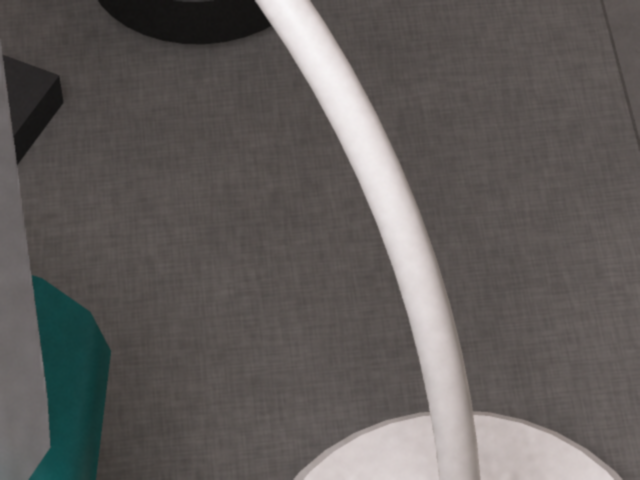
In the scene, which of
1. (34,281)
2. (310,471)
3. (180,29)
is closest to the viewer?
(34,281)

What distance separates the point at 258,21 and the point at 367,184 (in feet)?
1.057

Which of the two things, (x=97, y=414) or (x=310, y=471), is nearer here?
(x=97, y=414)

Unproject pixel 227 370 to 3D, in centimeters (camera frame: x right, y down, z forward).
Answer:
(-3.7, 5.2, 85.7)

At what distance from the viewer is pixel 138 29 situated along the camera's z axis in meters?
0.963

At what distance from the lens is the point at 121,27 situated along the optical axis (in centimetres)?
97.2

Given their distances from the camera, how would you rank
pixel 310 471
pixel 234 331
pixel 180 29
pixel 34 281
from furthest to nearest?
pixel 180 29 → pixel 234 331 → pixel 310 471 → pixel 34 281

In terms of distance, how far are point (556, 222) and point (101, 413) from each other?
280 millimetres

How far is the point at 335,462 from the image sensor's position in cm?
80.8

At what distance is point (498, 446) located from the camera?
81.2 cm

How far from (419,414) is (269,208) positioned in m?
0.129

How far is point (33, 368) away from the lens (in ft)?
1.993

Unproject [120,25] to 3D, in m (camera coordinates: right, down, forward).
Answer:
(-0.090, -0.096, 0.973)

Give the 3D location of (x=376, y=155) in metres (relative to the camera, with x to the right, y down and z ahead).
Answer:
(0.017, -0.025, 0.645)

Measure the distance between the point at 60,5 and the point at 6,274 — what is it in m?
0.437

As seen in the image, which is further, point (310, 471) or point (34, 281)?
point (310, 471)

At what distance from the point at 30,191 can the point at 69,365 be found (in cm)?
25.8

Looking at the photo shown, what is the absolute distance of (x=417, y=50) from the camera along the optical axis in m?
0.961

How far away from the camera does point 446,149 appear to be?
3.037ft

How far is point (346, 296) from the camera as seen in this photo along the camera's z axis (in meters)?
0.878

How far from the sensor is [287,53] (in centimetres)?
96.1

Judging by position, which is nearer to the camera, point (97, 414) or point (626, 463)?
point (97, 414)

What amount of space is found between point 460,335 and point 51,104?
0.209m
